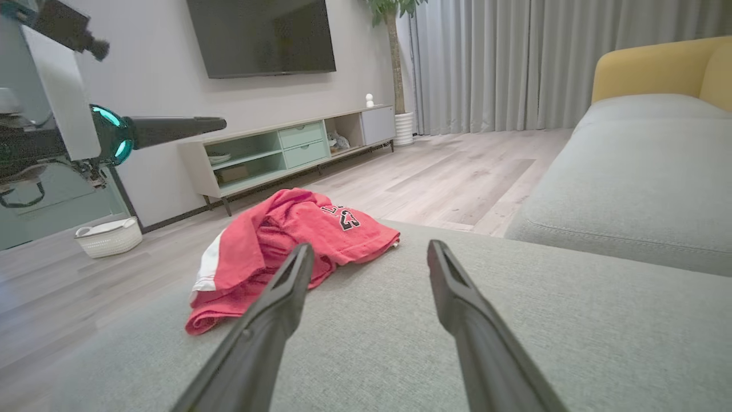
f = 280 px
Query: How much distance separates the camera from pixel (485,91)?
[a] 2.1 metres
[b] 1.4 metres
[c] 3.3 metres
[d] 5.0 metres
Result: [c]
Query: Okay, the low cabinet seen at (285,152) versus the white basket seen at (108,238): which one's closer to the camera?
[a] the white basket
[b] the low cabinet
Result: [a]
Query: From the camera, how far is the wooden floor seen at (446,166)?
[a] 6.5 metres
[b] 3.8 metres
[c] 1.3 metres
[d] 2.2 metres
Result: [d]
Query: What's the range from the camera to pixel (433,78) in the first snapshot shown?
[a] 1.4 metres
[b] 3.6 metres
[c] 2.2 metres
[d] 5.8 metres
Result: [b]
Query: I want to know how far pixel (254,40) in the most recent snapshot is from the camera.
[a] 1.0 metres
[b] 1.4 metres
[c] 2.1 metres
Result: [c]
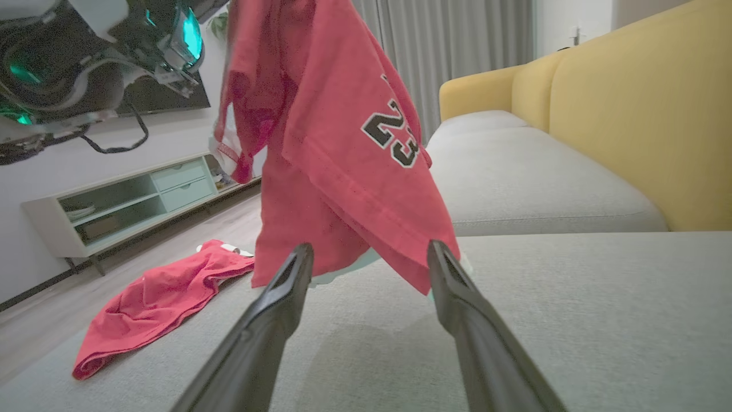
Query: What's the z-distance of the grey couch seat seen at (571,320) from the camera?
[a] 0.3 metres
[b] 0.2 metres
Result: [b]
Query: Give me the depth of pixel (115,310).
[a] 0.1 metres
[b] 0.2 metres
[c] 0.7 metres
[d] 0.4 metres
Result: [d]
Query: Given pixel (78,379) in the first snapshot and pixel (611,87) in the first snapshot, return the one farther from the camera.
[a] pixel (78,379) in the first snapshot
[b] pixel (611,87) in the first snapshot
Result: [b]
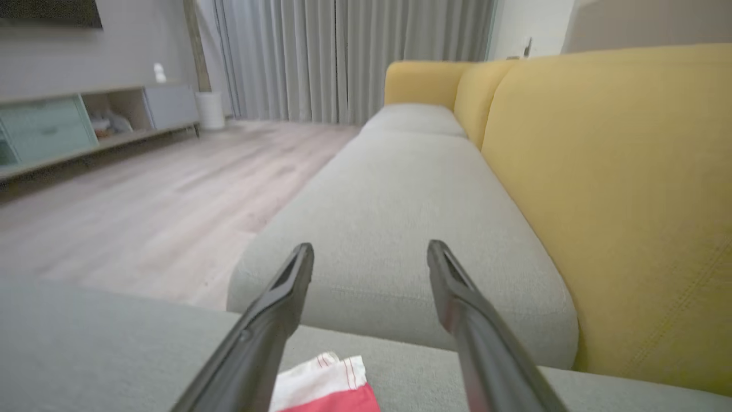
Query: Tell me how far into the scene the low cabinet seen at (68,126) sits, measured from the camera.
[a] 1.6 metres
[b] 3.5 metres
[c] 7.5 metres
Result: [a]
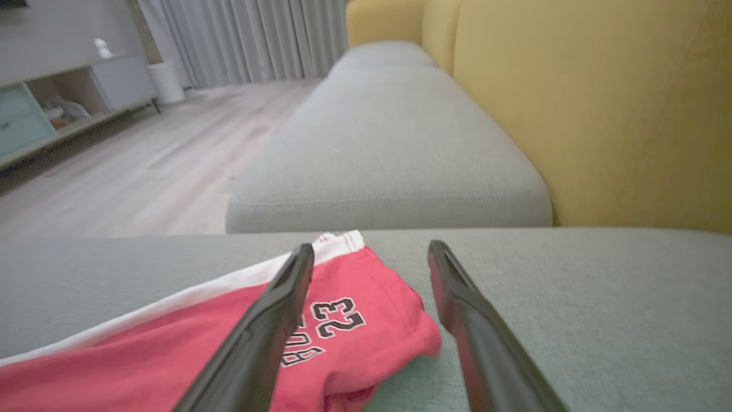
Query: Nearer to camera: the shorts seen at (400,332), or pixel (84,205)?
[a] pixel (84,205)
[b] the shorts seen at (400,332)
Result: [b]
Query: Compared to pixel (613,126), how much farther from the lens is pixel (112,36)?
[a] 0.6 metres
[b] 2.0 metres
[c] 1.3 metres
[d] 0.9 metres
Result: [b]
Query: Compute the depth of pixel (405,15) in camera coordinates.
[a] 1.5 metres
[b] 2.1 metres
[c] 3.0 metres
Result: [b]
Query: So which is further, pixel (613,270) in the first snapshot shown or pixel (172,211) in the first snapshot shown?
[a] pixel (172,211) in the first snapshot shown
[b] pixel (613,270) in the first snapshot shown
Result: [a]
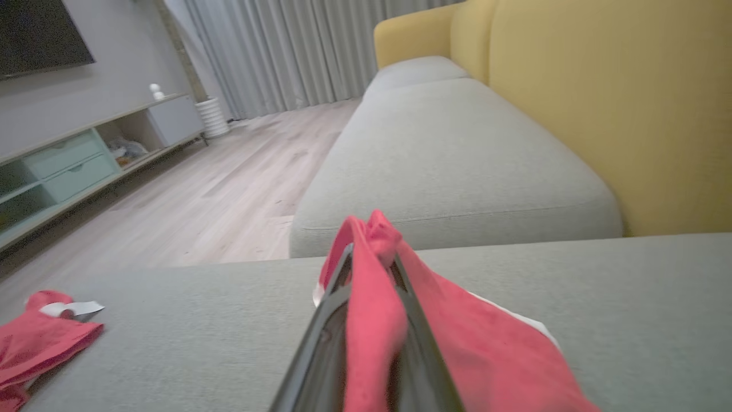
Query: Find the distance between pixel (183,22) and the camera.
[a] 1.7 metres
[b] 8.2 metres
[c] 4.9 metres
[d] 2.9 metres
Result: [d]
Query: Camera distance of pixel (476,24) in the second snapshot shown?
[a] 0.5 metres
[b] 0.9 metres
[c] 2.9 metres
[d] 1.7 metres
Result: [c]
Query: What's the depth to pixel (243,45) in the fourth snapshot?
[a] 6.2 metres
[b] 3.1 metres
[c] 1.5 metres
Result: [b]
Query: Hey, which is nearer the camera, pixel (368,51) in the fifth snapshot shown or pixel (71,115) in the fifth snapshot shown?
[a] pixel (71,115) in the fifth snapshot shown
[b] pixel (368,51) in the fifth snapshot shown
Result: [a]
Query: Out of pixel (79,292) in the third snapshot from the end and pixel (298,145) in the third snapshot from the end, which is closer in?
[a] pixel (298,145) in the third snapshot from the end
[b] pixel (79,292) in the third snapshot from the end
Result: [b]
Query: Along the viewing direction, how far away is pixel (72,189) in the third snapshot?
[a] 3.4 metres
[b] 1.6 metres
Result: [b]
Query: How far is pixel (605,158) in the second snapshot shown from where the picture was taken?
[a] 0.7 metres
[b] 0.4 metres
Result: [a]
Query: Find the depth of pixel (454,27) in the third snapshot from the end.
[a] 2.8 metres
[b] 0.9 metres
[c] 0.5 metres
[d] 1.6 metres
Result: [a]
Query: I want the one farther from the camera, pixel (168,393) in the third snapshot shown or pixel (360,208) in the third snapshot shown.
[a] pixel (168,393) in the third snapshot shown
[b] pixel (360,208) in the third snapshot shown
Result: [b]
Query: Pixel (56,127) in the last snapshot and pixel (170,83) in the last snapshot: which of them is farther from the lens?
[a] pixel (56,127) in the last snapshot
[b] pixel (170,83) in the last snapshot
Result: [b]
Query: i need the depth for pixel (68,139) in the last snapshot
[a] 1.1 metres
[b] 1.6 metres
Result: [b]
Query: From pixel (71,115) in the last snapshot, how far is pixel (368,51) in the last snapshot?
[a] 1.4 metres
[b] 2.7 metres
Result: [b]
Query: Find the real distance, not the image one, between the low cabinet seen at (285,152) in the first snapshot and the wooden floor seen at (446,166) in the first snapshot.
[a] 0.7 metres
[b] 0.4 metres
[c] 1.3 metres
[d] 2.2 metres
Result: [c]
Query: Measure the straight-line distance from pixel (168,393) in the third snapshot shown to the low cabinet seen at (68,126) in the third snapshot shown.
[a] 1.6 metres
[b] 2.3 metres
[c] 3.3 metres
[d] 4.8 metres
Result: [b]
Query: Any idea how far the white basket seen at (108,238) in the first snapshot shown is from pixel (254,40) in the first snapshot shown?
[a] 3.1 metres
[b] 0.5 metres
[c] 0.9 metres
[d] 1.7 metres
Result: [d]
